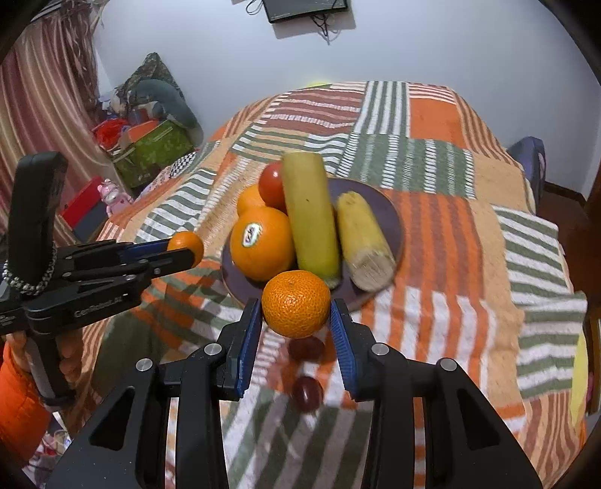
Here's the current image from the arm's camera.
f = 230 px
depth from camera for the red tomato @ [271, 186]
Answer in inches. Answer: approx. 8 in
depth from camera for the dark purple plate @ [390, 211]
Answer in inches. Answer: approx. 9 in
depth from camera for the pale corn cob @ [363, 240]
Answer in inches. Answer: approx. 6 in
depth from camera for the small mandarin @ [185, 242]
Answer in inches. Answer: approx. 7 in
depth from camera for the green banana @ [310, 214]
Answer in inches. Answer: approx. 7 in
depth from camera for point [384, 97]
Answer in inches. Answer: approx. 16 in
